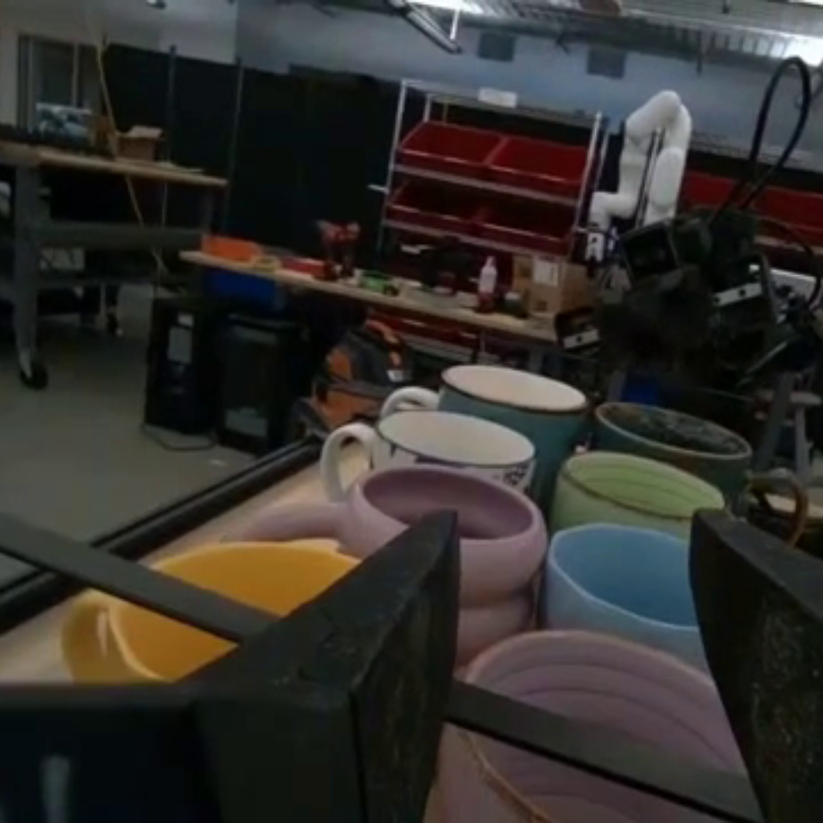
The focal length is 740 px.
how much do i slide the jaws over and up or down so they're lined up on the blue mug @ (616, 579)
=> You'd go 1.3 inches right and 4.8 inches down.
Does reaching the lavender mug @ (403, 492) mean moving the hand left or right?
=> Hmm, left.
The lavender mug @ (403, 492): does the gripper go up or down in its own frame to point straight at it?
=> It's down.
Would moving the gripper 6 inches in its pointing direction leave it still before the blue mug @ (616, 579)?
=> Yes
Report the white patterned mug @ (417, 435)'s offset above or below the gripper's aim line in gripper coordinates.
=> Go 3.1 inches down.
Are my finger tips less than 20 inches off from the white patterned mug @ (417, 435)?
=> Yes
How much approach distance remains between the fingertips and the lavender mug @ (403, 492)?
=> It's 7.8 inches.
